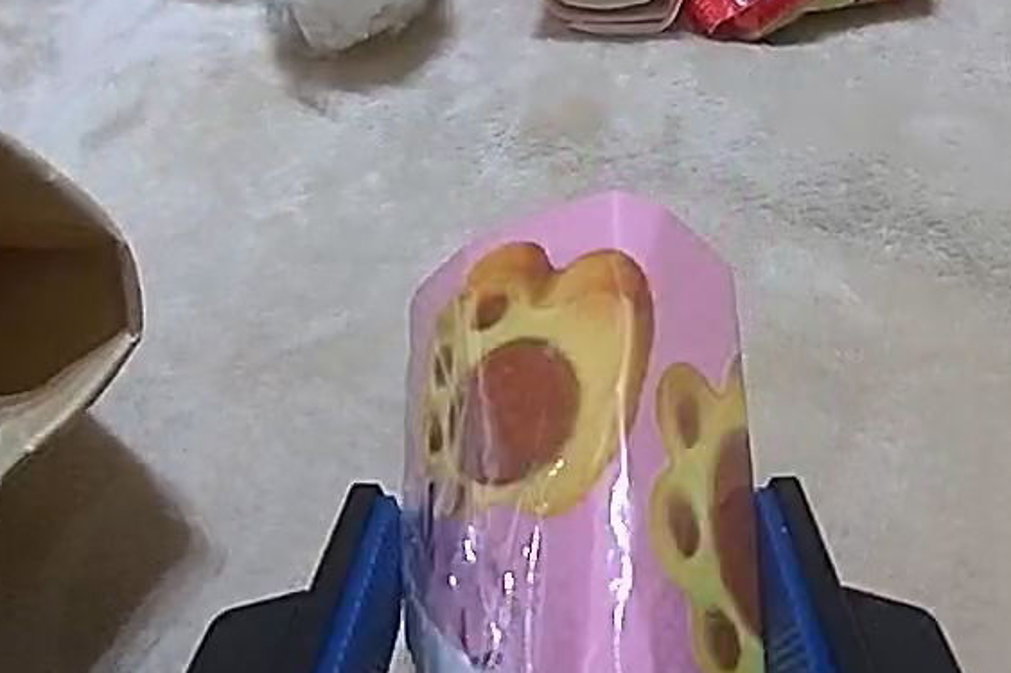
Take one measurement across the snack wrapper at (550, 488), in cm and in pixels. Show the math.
Actual span ≈ 3.6 cm
Edges: (406, 498), (750, 476)
Span in pixels = √((750 - 406)² + (498 - 476)²) = 345 px
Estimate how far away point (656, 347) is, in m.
0.112
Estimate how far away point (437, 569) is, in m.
0.106
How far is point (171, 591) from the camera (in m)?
0.168
